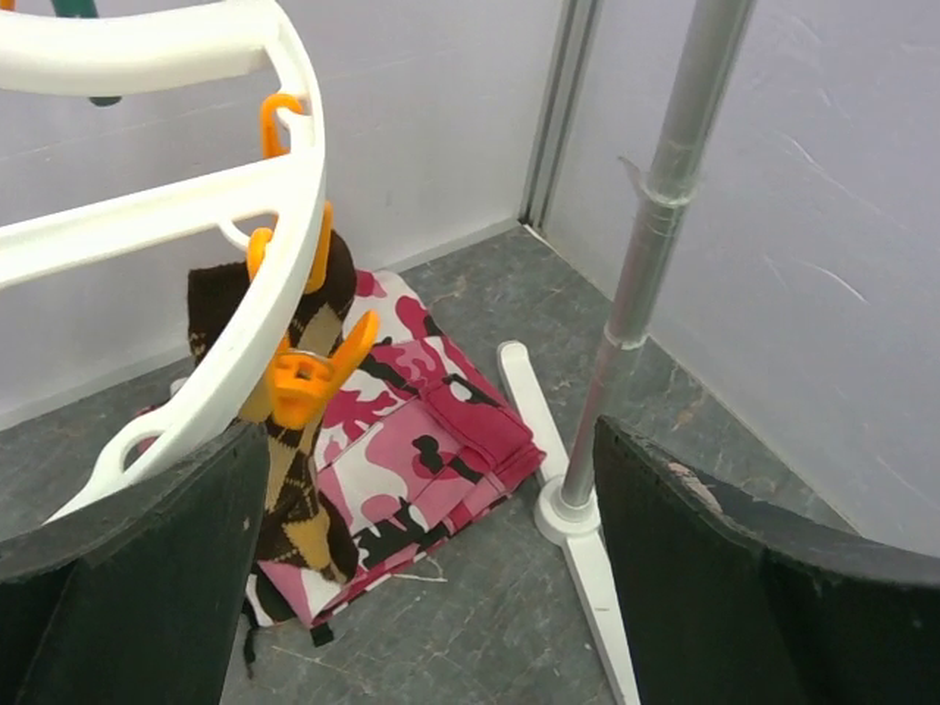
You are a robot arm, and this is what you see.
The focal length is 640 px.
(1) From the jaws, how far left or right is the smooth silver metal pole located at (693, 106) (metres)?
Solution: 0.106 m to the right.
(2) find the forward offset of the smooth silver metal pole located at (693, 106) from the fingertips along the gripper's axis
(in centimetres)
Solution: 15.6 cm.
